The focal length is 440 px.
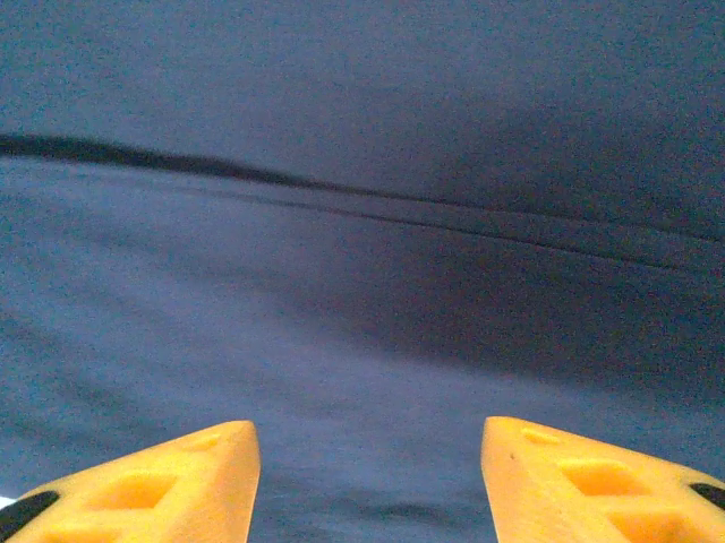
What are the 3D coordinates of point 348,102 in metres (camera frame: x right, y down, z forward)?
(-0.006, -0.057, 0.148)

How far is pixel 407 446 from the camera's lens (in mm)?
163

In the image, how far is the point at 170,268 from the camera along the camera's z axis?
170 millimetres

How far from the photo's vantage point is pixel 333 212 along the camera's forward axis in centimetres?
15.3

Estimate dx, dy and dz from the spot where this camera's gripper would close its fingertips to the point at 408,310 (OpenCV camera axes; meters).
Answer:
(0.014, -0.022, 0.064)

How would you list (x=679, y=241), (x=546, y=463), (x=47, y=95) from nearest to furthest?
(x=546, y=463) → (x=679, y=241) → (x=47, y=95)

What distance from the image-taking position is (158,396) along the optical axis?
0.17 metres

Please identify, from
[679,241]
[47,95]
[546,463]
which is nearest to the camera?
[546,463]

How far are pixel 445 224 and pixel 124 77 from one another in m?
0.13

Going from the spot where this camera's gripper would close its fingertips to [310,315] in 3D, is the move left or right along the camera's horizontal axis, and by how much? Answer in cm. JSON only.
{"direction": "left", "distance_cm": 2.1}

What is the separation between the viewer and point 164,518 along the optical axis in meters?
0.06

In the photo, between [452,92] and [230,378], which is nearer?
[452,92]

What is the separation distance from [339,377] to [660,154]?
0.13 m

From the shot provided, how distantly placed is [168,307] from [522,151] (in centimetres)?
14.3

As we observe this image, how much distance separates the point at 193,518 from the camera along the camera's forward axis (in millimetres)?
61

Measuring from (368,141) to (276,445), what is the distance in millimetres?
117

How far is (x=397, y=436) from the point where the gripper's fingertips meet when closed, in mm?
75

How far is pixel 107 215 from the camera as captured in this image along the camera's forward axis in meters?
0.17

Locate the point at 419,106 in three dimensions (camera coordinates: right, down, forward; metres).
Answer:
(0.018, -0.054, 0.145)

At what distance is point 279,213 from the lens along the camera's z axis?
0.15 metres

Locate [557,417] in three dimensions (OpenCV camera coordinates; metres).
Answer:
(0.065, 0.050, 0.150)

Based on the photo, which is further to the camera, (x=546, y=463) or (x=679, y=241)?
(x=679, y=241)

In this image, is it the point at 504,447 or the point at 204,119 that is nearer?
the point at 504,447

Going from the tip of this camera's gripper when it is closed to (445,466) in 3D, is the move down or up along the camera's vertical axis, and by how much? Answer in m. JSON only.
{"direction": "down", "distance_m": 0.036}

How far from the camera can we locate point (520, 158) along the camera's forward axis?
0.474 ft

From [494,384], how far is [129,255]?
0.15 m

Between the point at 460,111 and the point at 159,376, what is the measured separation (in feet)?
0.49
